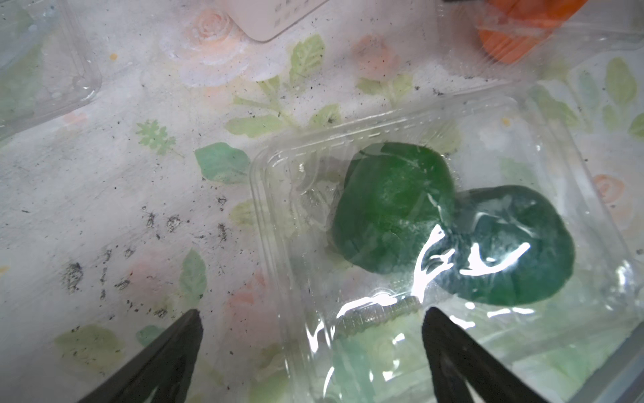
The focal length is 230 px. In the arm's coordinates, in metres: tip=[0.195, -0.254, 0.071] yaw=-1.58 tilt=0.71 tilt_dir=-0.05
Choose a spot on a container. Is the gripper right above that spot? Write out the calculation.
Container: pixel (352, 312)
Going straight down, the gripper lands at: (312, 296)
Error right in the picture ≈ 0.027 m
Error up in the picture ≈ -0.010 m
Picture right, in the arm's axes = (cos(yaw), sin(yaw)) = (cos(-1.58), sin(-1.58)) = (-0.009, -1.000)
Picture up, in the arm's axes = (-sin(yaw), cos(yaw)) = (1.000, -0.009)
Move = error right · picture right + error up · picture up = 0.027 · (-0.009, -1.000) + (-0.010) · (1.000, -0.009) = (-0.010, -0.027) m
Goal = tip + move = (0.195, -0.254) + (-0.010, -0.027) = (0.185, -0.281) m
Distance to move = √((-0.010)² + (-0.027)²) = 0.029 m
Lined up (within 0.02 m)? 0.029 ≥ 0.02, so no
